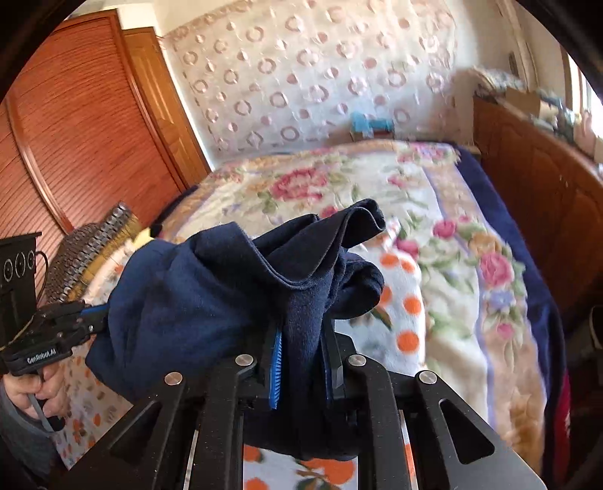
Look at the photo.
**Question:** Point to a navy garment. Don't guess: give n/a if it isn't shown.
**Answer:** (x=196, y=294)

